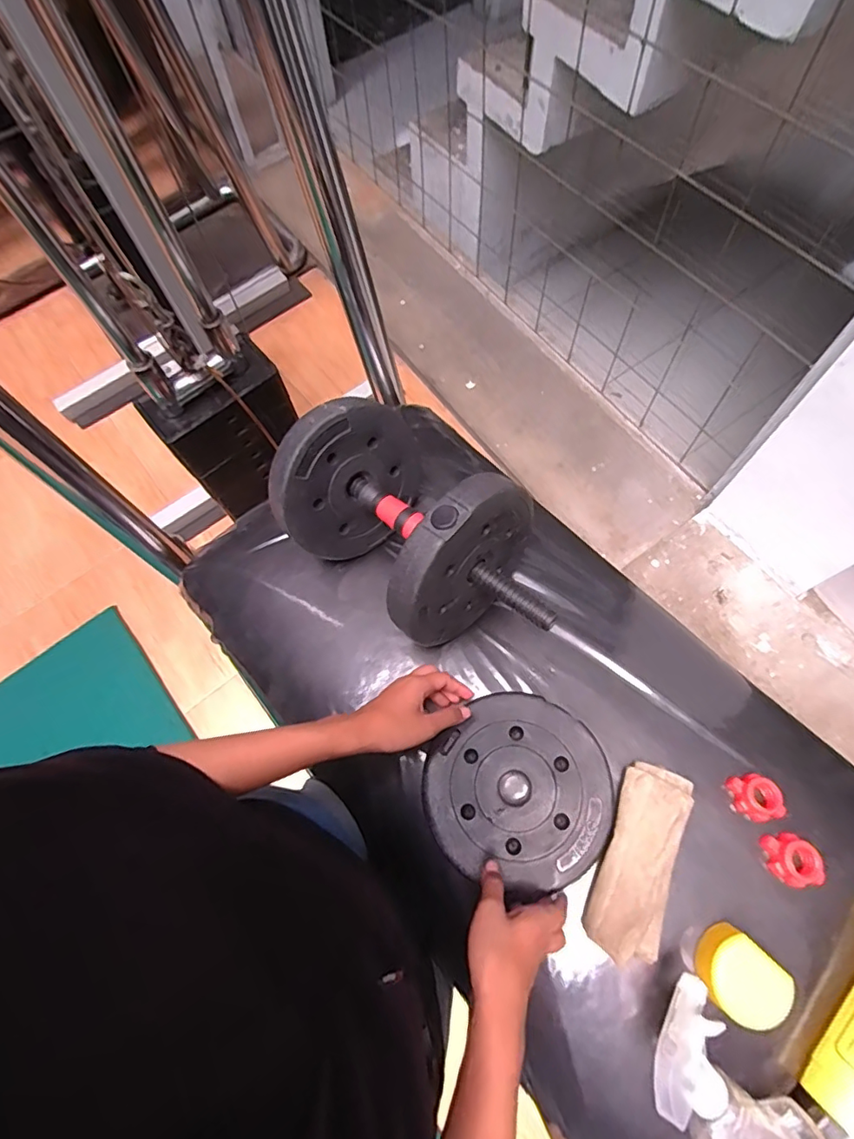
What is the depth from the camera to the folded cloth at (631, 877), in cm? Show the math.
Edges: (660, 767), (614, 962)
True size parallel to the image plane ≈ 18.2 cm
Size in the image = √((660 - 614)² + (962 - 767)²) = 200 px
Focal length ≈ 530 px
Distance from the camera = focal length · true size / size in the image = 530 · 18.2 / 200 = 48.2 cm
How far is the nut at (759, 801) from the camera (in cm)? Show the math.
Edges: (729, 798), (784, 798)
True size parallel to the image plane ≈ 5.4 cm
Size in the image = 784 - 729 = 55 px
Distance from the camera = focal length · true size / size in the image = 530 · 5.4 / 55 = 52.0 cm
